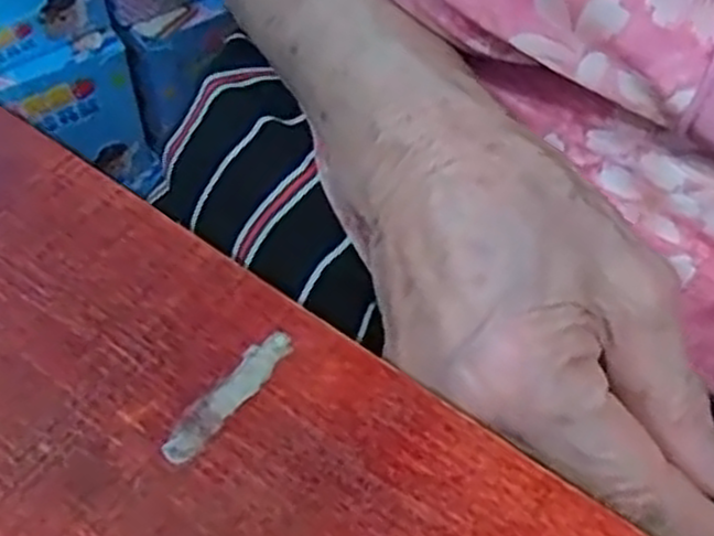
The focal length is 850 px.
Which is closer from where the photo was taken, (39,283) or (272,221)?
(39,283)

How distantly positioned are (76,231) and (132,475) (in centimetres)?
4.4

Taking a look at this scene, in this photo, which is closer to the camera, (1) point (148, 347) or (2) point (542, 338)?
(1) point (148, 347)

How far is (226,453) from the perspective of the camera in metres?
0.12

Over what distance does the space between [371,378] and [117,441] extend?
37 millimetres

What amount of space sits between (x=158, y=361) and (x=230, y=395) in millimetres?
13

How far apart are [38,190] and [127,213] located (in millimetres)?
17

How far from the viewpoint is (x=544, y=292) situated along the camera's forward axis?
184 mm

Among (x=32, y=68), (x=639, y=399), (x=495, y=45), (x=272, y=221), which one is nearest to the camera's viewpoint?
(x=639, y=399)

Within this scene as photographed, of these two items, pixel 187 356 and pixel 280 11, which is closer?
pixel 187 356

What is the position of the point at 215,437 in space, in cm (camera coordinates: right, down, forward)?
(-2.0, 2.3, 12.0)

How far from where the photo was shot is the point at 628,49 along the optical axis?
0.20 meters

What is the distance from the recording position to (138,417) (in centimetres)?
12.2

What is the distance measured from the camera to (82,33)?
0.59m

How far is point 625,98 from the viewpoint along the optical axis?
0.22 m

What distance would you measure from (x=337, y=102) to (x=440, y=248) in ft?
0.21

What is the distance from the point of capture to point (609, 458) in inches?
7.15

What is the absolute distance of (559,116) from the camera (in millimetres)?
244

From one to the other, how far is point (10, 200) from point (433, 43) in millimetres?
127

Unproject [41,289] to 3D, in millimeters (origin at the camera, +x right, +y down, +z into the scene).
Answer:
(-50, 3, 134)

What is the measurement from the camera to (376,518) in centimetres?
11.4

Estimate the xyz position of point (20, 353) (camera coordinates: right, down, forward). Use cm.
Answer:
(-5.0, 1.3, 12.7)

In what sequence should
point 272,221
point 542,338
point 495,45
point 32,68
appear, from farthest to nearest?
point 32,68, point 272,221, point 495,45, point 542,338
